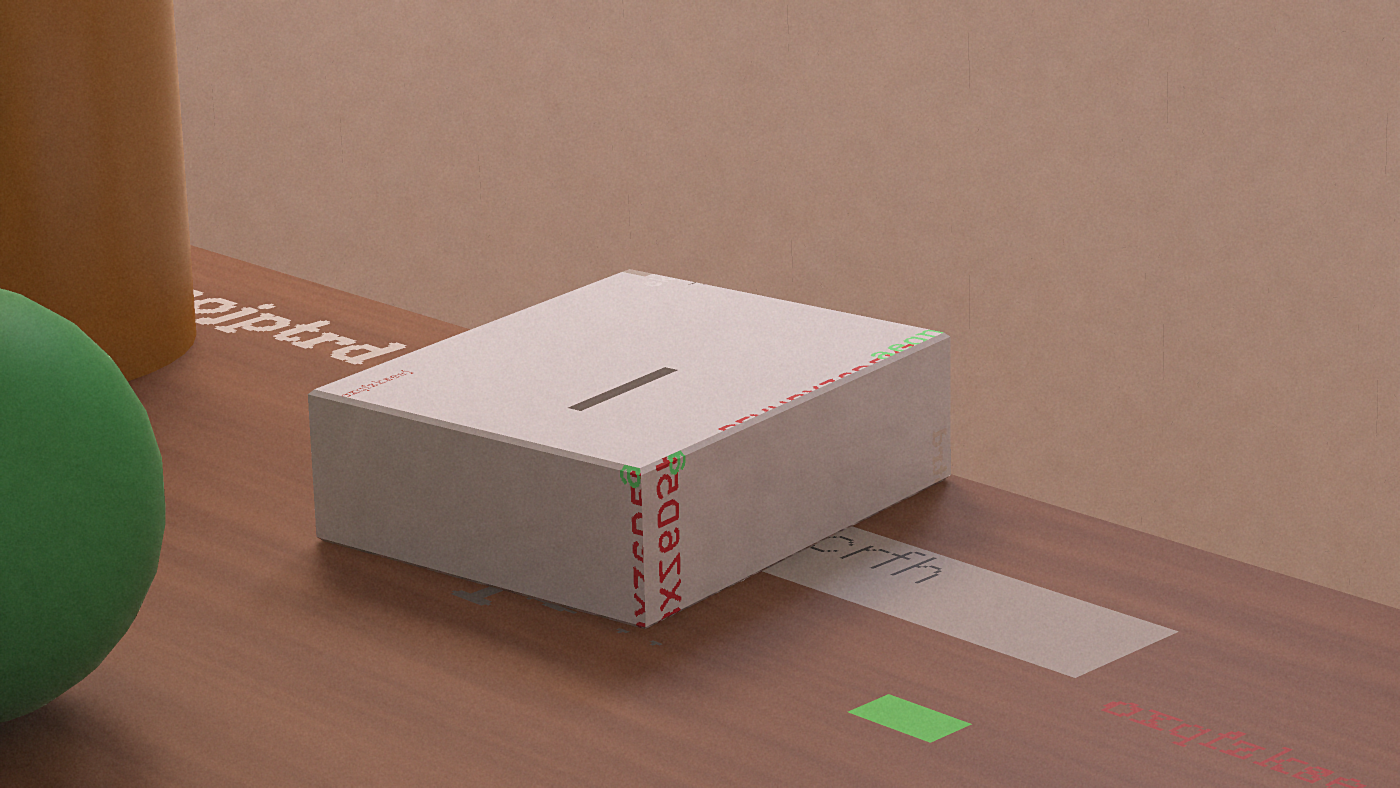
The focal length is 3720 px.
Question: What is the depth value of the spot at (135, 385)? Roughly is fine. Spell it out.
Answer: Seven hundred nine millimetres

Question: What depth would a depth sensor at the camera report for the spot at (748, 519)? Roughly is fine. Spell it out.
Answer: Six hundred two millimetres

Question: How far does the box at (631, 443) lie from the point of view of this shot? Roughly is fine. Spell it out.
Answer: Five hundred eighty-nine millimetres

